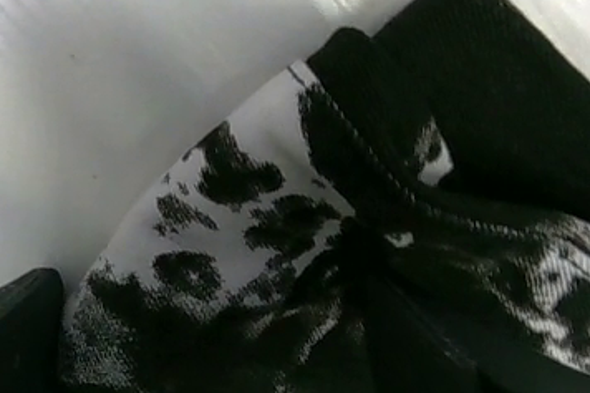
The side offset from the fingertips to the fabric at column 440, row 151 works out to 43 mm right.
